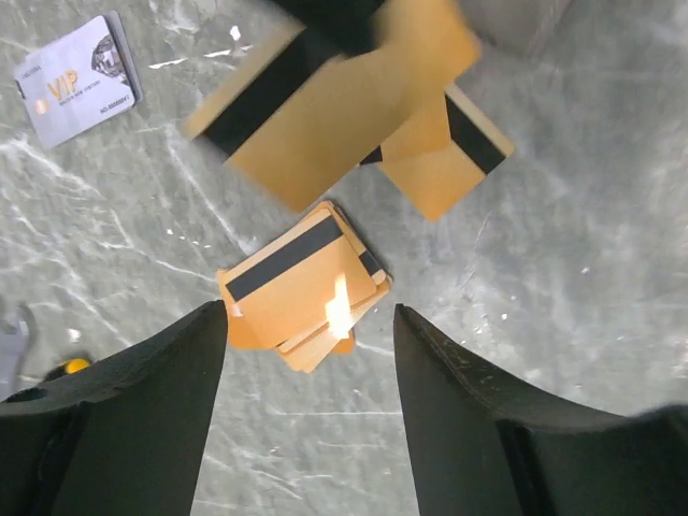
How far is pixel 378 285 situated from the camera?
25.5 centimetres

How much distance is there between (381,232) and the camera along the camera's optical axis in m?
0.253

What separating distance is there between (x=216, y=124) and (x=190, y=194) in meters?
0.155

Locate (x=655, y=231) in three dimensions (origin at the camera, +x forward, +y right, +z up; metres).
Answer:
(0.212, 0.139, 0.012)

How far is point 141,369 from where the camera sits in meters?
0.089

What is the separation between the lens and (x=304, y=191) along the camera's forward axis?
0.163 metres

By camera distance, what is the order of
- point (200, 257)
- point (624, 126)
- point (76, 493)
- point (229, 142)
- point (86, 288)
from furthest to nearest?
point (86, 288) > point (200, 257) > point (624, 126) > point (229, 142) > point (76, 493)

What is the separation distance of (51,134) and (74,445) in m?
0.312

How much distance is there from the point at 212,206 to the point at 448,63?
17.9cm

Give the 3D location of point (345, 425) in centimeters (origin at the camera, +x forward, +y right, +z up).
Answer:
(29.2, 0.1, -10.5)

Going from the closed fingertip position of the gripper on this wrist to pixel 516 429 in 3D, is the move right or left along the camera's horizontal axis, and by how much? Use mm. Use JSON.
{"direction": "right", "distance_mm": 32}

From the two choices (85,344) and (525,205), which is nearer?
(525,205)

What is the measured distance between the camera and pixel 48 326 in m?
0.362

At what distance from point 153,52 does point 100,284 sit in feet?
0.549

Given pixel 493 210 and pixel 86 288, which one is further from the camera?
pixel 86 288

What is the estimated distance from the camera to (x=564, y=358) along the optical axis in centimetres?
23.8

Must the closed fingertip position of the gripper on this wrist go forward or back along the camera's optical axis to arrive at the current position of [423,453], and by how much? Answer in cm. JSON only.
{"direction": "back", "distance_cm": 4.1}

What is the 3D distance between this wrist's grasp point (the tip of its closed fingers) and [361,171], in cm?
12.0

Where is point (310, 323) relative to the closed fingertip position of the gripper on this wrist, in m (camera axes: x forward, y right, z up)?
(0.125, -0.009, -0.020)

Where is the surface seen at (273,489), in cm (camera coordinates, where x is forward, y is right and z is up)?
(32.6, -5.0, -16.5)

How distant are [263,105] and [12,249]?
322 millimetres

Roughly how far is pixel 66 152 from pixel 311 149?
0.243m

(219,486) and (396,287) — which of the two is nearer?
(396,287)

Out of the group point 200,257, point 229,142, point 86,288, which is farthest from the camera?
point 86,288

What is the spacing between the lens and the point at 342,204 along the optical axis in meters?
0.256

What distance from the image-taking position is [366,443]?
0.952ft

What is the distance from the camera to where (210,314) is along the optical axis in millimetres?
130
